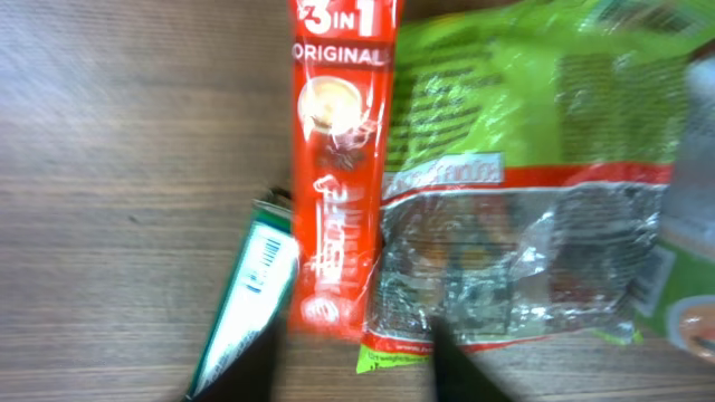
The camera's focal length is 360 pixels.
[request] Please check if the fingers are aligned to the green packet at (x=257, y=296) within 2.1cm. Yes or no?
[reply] No
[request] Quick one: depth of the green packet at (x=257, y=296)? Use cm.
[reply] 14.1cm
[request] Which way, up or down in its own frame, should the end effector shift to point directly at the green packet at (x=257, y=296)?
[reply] Down
